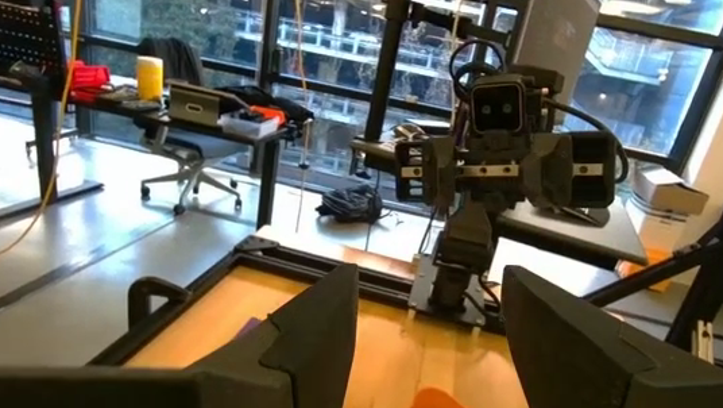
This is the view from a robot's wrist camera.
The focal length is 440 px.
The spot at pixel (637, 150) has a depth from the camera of 3.06 meters.
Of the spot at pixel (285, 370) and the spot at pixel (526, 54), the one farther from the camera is the spot at pixel (526, 54).
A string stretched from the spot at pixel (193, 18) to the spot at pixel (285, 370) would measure 4.05 meters.
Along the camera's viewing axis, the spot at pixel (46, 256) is 2.31 meters out.
